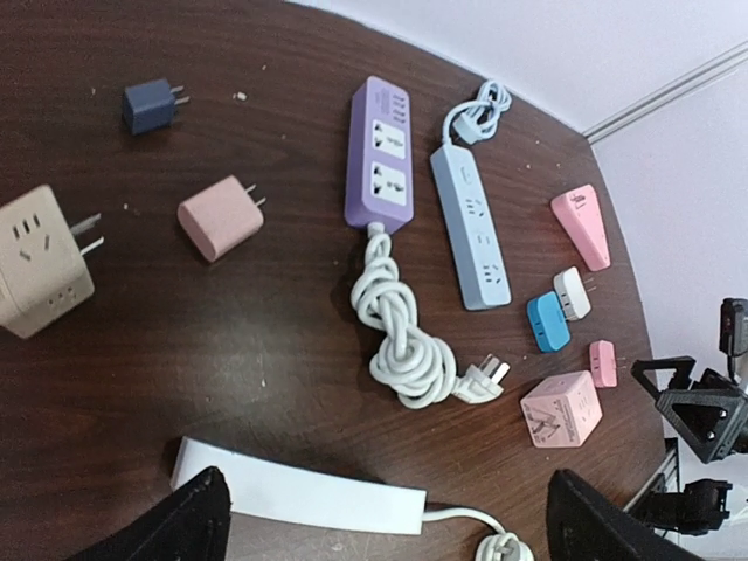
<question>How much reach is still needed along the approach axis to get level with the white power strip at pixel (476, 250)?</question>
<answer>The approach depth from the fingertips to the white power strip at pixel (476, 250) is about 284 millimeters.</answer>
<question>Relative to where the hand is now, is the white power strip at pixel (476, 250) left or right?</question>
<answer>To grasp the white power strip at pixel (476, 250), the jaws have to slide right.</answer>
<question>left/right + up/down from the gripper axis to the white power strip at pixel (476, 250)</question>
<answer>The alignment correction needed for the white power strip at pixel (476, 250) in the gripper frame is 82 millimeters right and 27 millimeters down.</answer>
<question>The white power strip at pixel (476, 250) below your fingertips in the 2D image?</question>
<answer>No.</answer>
